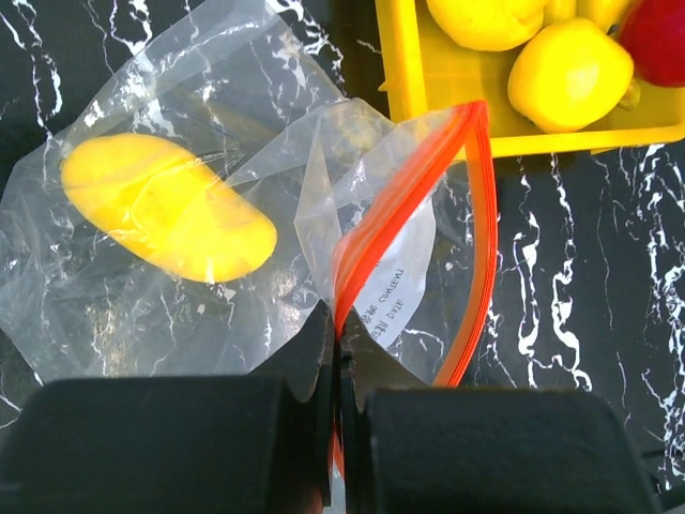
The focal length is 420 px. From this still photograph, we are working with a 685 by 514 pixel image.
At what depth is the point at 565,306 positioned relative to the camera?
368mm

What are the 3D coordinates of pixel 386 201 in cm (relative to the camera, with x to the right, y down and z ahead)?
(1.3, -1.9, 13.1)

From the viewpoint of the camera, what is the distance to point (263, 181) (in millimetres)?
289

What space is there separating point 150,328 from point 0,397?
0.294 ft

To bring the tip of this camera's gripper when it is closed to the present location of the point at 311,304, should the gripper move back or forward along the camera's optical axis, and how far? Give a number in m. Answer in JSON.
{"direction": "forward", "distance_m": 0.150}

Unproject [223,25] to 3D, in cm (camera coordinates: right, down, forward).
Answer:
(-8.2, -16.0, 28.0)

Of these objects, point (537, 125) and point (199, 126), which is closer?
point (199, 126)

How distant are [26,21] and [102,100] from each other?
0.188 feet

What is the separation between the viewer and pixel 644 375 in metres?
0.397

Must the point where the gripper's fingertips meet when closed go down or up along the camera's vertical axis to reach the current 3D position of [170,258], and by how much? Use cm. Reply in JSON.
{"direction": "up", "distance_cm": 2.1}

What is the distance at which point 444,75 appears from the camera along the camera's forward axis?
32.7 centimetres

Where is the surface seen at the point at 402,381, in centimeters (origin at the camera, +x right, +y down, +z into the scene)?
(1.2, 2.4, 8.3)

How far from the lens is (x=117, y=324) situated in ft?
0.860

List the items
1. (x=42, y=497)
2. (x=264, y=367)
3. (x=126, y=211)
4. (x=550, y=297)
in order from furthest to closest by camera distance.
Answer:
(x=550, y=297)
(x=126, y=211)
(x=264, y=367)
(x=42, y=497)

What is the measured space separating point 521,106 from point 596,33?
0.062 metres

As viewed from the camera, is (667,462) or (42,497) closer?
(42,497)

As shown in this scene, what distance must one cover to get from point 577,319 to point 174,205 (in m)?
0.346

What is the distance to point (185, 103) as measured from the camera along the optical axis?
0.274m

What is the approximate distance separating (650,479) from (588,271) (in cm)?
21.7

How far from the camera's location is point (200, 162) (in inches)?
10.76

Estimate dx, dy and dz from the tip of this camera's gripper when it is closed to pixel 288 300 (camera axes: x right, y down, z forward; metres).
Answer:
(-0.037, 0.008, 0.145)

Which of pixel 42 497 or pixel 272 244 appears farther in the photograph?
pixel 272 244

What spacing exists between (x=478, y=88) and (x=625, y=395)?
12.39 inches

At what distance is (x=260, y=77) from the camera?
0.288m

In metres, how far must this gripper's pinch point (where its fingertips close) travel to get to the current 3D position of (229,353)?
0.160

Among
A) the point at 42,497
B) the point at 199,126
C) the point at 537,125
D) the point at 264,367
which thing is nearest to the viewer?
the point at 42,497

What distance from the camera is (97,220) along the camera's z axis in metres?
0.251
